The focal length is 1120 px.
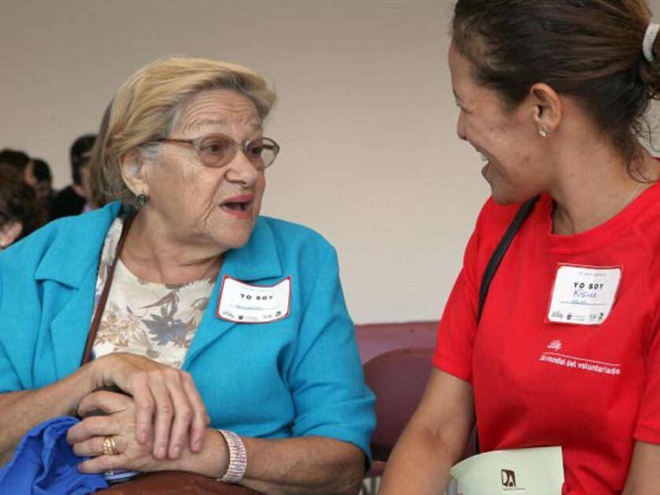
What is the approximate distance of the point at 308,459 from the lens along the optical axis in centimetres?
241

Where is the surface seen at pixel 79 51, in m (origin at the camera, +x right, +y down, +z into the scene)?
(-1.50, -1.17, 6.68)

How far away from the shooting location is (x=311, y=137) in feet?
20.6

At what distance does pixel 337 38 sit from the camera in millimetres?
6211

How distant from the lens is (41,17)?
22.0 feet

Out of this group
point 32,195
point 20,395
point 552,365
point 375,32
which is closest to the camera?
point 552,365

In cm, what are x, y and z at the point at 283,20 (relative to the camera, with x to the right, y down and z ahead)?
(-26, -128, 628)

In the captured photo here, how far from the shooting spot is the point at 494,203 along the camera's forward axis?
2.35 meters

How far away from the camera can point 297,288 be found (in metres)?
2.62

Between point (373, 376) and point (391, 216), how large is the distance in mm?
3316

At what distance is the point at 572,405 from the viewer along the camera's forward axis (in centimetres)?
202

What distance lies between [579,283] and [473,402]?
1.35 feet

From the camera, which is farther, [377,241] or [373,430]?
[377,241]

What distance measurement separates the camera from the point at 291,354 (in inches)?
101

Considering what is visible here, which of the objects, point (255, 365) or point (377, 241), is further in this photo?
point (377, 241)

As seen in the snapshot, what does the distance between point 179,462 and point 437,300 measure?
13.2ft

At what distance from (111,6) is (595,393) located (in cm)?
519

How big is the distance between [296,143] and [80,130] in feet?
4.67

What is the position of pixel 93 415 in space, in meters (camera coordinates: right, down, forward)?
(-0.50, 0.35, 2.34)

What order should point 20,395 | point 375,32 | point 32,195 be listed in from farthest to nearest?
point 375,32 > point 32,195 > point 20,395

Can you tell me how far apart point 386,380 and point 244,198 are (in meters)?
0.65

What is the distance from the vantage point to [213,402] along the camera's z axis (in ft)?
8.25

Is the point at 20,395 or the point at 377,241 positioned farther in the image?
the point at 377,241
